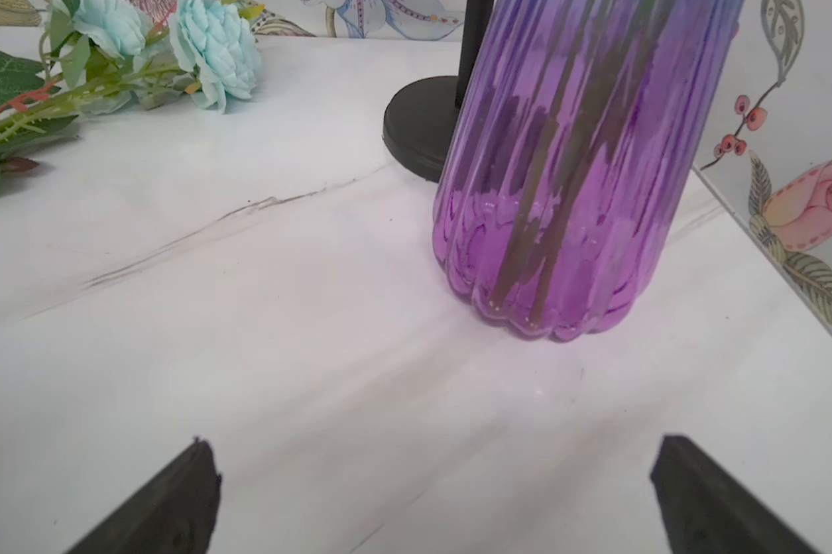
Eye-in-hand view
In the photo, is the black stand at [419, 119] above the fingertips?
yes
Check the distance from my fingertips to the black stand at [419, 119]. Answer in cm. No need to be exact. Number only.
24
